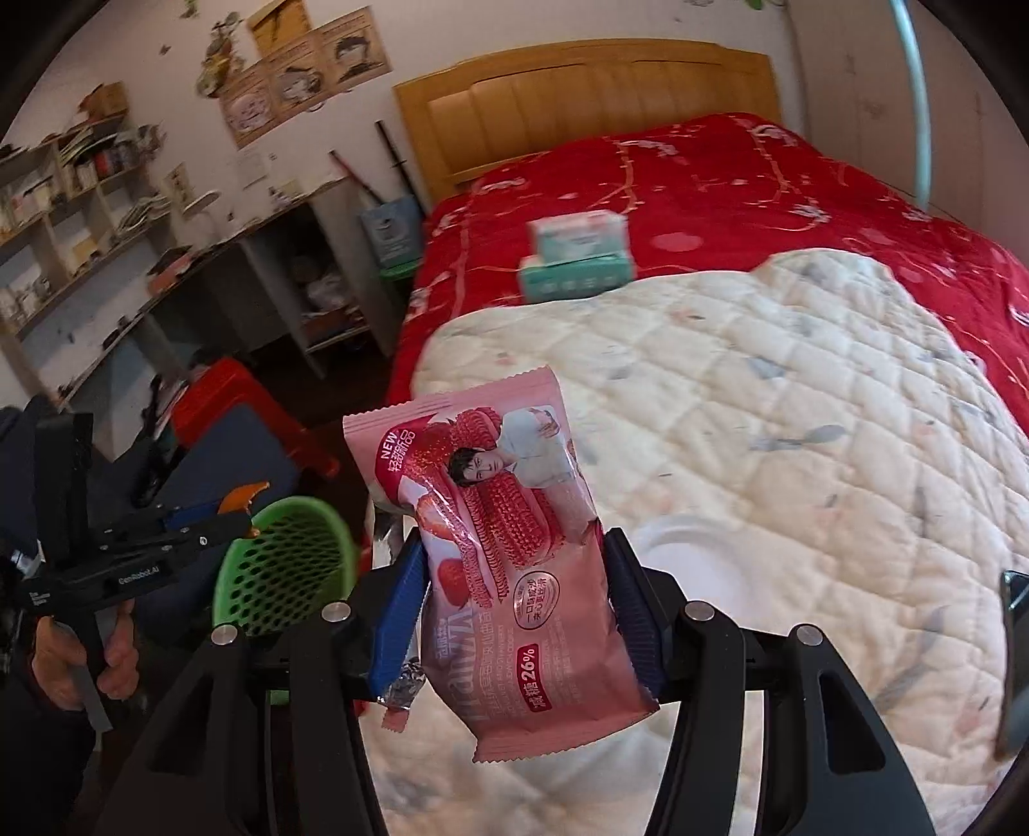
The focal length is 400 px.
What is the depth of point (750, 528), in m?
0.234
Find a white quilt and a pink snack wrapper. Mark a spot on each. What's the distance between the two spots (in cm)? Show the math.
White quilt: at (791, 404), depth ≈ 28.8 cm
Pink snack wrapper: at (523, 648), depth ≈ 8.7 cm
Difference in the image plane ≈ 25.7 cm
Depth difference = 28.8 − 8.7 = 20.1 cm
Distance = √(difference in the image plane² + depth difference²) = √(25.7² + 20.1²) = 32.6 cm
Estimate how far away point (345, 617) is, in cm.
6.9
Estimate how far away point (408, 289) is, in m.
1.657
